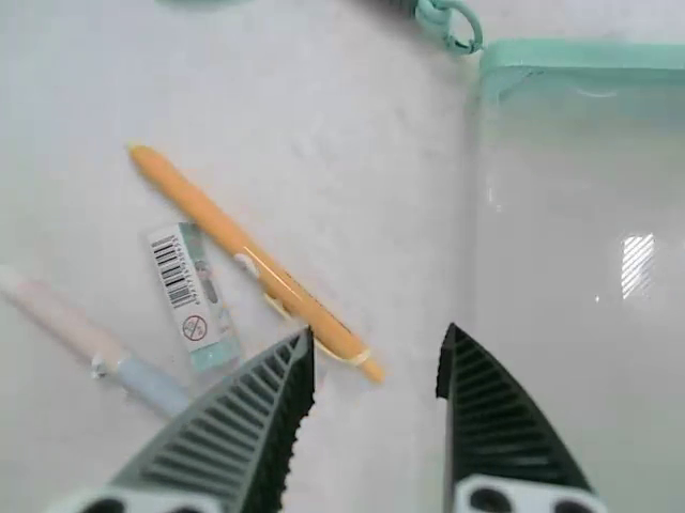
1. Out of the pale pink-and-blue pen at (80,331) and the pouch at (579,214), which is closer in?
Of the pale pink-and-blue pen at (80,331) and the pouch at (579,214), nearest the camera position is the pouch.
